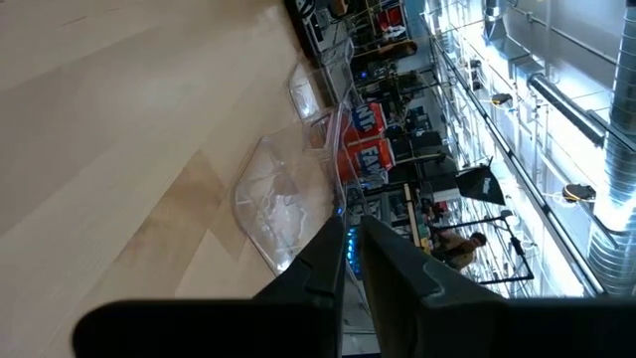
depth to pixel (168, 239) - 21.7 centimetres.
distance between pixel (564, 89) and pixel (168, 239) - 422.6 centimetres.
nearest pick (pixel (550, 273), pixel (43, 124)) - Pixel (43, 124).
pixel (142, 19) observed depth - 24.6 centimetres.
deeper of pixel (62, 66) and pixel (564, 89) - Pixel (564, 89).
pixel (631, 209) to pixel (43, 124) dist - 359.3 centimetres.
